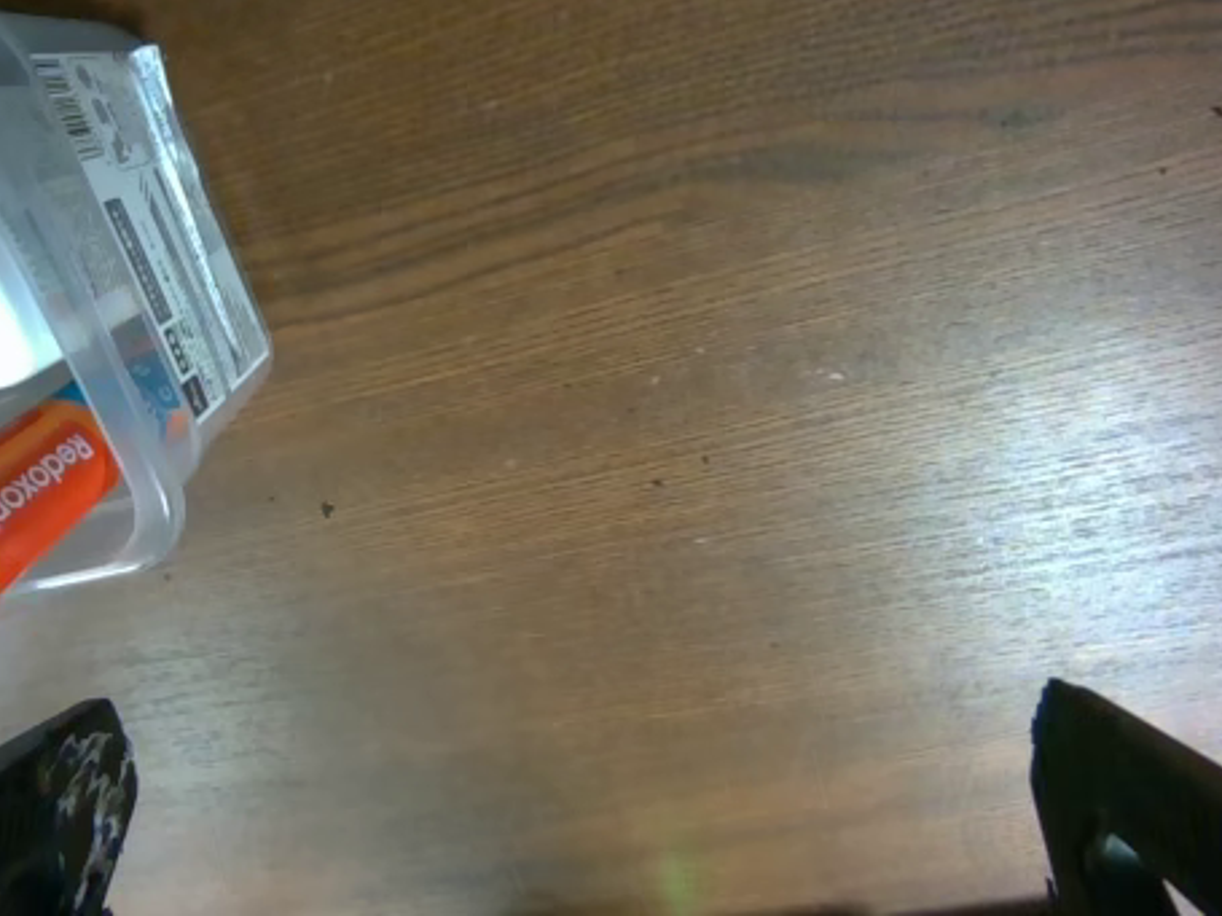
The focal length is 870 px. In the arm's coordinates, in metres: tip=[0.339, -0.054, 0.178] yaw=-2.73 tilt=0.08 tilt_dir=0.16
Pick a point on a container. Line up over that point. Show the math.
Container: pixel (36, 95)
Where the gripper would land: (598, 300)
Gap right in the image ≈ -0.120 m
Gap up in the image ≈ 0.062 m
Image right, in the arm's axes = (cos(yaw), sin(yaw)) = (cos(-2.73), sin(-2.73)) = (-0.916, -0.400)
Image up, in the arm's axes = (-sin(yaw), cos(yaw)) = (0.400, -0.916)
Move = gap right * image right + gap up * image up = -0.120 * (-0.916, -0.400) + 0.062 * (0.400, -0.916) = (0.135, -0.009) m
Target = tip + move = (0.339, -0.054) + (0.135, -0.009) = (0.474, -0.063) m
Distance to move = sqrt(0.135^2 + (-0.009)^2) = 0.135 m
Lined up to begin with (within 0.02 m)? 0.135 >= 0.02, so no
